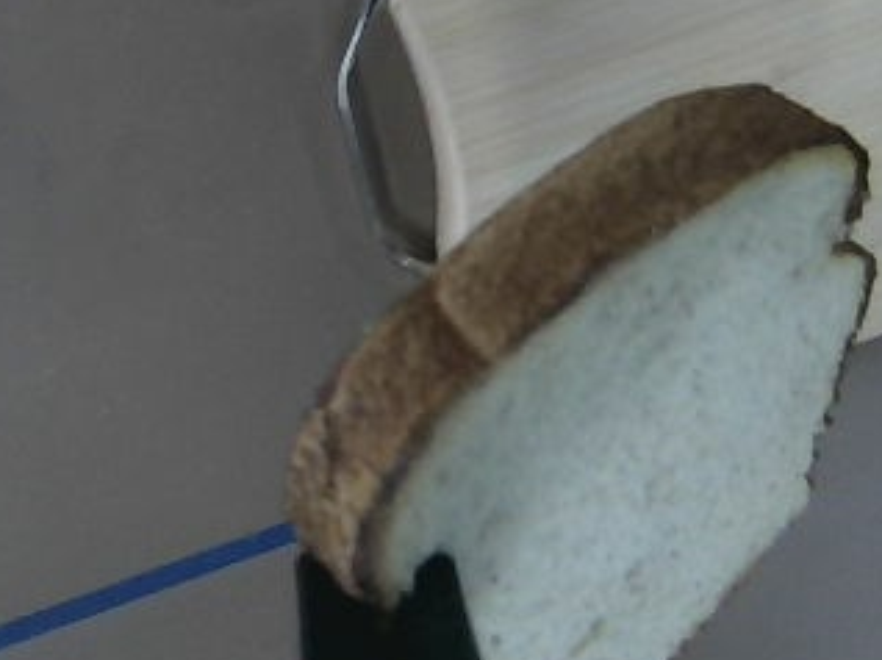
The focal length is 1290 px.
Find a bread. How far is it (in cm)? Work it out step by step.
Position in the image: (586, 417)
Endpoints: (458, 567), (837, 128)
Apparent size = √((837 − 458)² + (567 − 128)²) = 580 px
Physical size ≈ 7.1 cm
Depth = focal length × physical size ÷ apparent size = 1290 × 7.1 ÷ 580 = 15.8 cm
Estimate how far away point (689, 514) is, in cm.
18.9
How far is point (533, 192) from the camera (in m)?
0.154
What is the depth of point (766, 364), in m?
0.180
